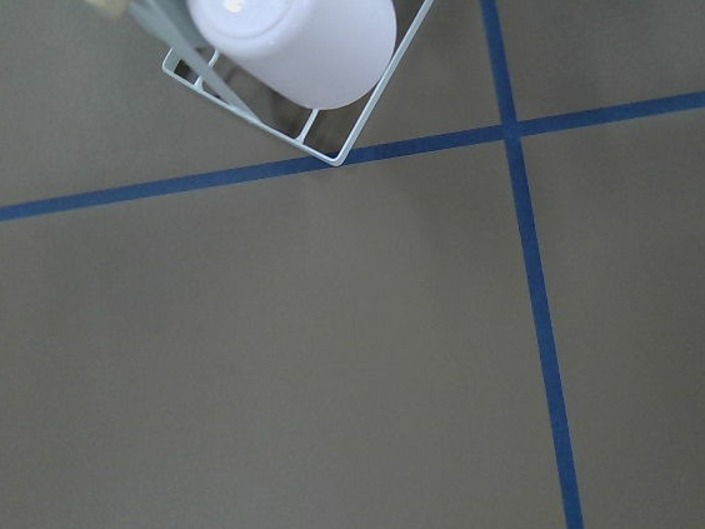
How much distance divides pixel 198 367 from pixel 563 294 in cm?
23.7

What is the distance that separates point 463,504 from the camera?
35.6 centimetres

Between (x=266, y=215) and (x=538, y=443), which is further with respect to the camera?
(x=266, y=215)

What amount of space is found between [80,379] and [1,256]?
0.337 ft

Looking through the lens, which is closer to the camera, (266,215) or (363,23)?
(363,23)

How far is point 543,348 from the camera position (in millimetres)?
354

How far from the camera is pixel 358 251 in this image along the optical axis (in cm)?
37.4

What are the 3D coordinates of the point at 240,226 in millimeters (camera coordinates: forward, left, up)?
(385, 74, 25)

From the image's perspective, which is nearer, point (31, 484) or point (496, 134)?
point (496, 134)

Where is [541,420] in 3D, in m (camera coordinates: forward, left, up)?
(0.352, -0.116, -0.095)

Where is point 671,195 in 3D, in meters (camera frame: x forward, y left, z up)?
(0.350, -0.195, 0.042)

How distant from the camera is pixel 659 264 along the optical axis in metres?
0.348

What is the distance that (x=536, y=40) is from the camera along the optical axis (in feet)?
1.202

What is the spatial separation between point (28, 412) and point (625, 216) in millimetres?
410

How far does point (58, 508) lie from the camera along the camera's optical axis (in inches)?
15.40

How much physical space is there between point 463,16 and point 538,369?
229 millimetres

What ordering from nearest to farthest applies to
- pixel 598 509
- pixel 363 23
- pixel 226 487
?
pixel 363 23 → pixel 598 509 → pixel 226 487

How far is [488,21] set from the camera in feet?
1.218

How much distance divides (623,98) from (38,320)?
41.0cm

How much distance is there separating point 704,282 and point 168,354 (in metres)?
0.339

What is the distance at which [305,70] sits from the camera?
251mm

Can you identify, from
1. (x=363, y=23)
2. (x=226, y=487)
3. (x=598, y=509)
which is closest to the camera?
(x=363, y=23)

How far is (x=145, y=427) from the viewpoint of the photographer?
0.386 m
